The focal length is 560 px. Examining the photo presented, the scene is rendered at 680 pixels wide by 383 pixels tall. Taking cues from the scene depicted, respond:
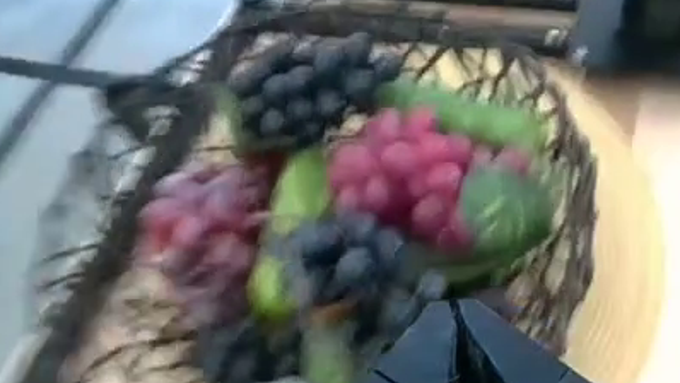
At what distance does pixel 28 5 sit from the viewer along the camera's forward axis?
91.87 inches

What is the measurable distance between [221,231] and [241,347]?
0.070 m

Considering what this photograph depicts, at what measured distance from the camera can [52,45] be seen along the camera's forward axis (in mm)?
2153

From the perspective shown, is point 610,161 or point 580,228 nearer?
point 580,228

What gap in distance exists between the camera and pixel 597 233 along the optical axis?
0.362 metres

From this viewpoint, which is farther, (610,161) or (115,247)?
(115,247)

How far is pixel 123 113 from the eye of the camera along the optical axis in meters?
0.499

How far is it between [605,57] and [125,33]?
198.8 cm

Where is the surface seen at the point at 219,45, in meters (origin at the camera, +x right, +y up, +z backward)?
(-0.108, 0.133, -0.532)

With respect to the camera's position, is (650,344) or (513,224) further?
(650,344)

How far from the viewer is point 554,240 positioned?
11.43 inches

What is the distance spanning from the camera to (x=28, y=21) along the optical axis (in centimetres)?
227.3

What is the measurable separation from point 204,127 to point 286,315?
0.236 meters

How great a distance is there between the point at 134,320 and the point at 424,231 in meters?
0.249

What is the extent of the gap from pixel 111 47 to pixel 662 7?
2002 millimetres

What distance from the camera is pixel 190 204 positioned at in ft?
1.095

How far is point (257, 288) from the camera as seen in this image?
0.309 meters

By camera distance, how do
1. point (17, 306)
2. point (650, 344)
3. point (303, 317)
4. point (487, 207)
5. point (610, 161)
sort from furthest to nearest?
point (17, 306)
point (610, 161)
point (650, 344)
point (487, 207)
point (303, 317)

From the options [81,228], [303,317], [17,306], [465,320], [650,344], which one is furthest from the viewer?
[17,306]

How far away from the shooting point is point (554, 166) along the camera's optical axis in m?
0.303

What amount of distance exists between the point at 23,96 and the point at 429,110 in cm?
206.0

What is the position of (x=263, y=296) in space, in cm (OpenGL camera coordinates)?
(-4.0, -5.7, -30.4)

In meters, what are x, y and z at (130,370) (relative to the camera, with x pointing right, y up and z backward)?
(-0.146, -0.126, -0.398)
